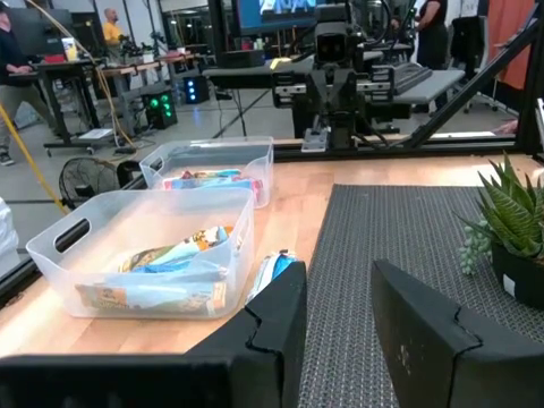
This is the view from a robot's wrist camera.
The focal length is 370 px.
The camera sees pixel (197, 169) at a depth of 760 mm.
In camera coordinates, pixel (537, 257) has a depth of 284 mm.
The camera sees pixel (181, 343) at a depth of 335 mm.
